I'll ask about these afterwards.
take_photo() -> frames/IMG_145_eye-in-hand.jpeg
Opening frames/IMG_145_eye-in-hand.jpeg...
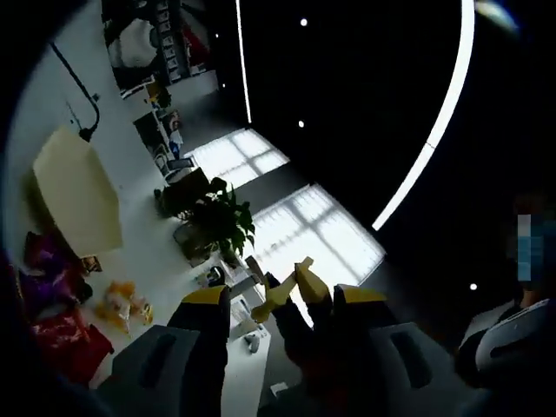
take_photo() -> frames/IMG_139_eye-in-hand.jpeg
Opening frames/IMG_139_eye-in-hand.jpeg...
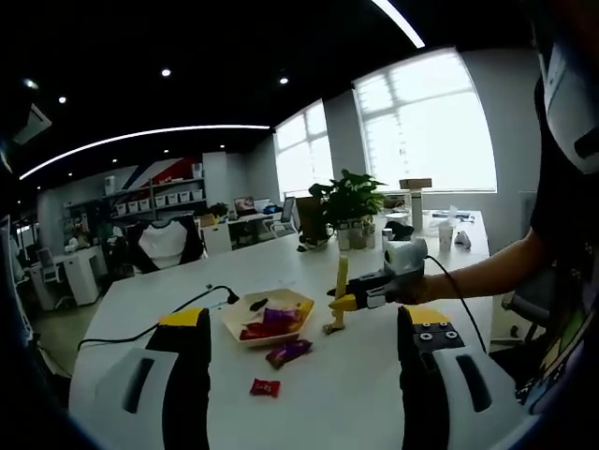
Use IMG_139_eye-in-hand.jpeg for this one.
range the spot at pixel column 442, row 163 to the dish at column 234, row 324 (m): 2.35
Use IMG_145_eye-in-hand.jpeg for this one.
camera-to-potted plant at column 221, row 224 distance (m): 0.75
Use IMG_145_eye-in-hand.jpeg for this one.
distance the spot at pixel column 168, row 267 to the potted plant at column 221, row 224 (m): 0.35
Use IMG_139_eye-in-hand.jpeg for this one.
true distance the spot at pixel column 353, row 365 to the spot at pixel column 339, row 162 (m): 2.83
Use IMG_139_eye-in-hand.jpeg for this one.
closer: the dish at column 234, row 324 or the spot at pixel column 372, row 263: dish at column 234, row 324
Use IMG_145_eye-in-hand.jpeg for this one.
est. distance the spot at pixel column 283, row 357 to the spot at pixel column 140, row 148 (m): 2.40
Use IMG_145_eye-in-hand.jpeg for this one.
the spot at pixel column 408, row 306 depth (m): 1.87
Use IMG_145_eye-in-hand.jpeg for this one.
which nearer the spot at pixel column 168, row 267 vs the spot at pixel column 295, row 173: spot at pixel column 168, row 267
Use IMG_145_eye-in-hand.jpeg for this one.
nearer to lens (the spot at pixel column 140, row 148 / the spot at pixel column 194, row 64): spot at pixel column 140, row 148
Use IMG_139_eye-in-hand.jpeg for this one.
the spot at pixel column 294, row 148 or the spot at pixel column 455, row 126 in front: spot at pixel column 455, row 126
